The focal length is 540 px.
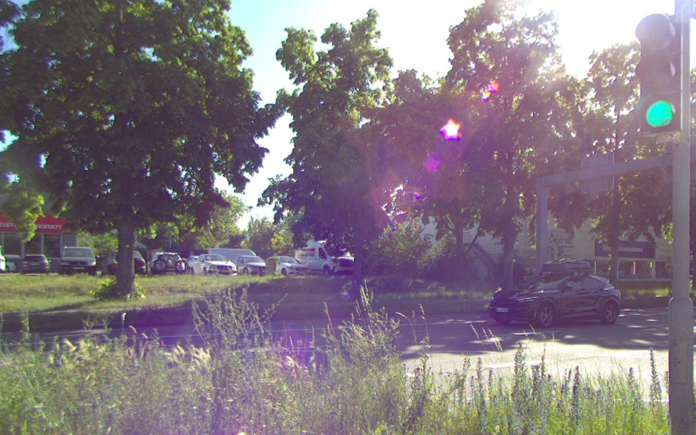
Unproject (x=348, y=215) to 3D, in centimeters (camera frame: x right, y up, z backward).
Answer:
(5, 7, -2579)

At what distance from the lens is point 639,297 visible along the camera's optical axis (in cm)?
2867

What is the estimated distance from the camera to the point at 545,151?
1107 inches

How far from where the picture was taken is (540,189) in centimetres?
2620

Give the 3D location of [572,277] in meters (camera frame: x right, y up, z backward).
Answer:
(7.16, -1.84, -16.97)

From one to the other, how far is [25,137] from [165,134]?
467 centimetres

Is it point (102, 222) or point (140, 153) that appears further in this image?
point (102, 222)

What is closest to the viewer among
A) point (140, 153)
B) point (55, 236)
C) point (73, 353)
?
point (73, 353)

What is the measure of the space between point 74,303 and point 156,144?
19.9 ft

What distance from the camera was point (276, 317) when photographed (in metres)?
17.4

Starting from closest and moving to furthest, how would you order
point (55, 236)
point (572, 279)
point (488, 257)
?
point (572, 279), point (488, 257), point (55, 236)

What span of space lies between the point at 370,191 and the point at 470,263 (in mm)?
16114

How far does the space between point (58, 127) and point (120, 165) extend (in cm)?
313

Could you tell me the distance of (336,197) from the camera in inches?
957

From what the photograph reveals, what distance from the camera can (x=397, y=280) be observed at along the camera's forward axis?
32449 millimetres

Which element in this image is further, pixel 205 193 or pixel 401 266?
pixel 401 266

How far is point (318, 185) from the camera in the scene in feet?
77.8

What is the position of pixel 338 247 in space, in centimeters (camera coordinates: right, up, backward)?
(-56, -182, -3347)

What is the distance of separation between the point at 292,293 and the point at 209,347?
13604mm

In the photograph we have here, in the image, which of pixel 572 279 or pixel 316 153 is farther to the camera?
pixel 316 153

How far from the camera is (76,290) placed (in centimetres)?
2360

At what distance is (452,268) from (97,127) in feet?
79.0

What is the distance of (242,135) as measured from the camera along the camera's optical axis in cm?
1968
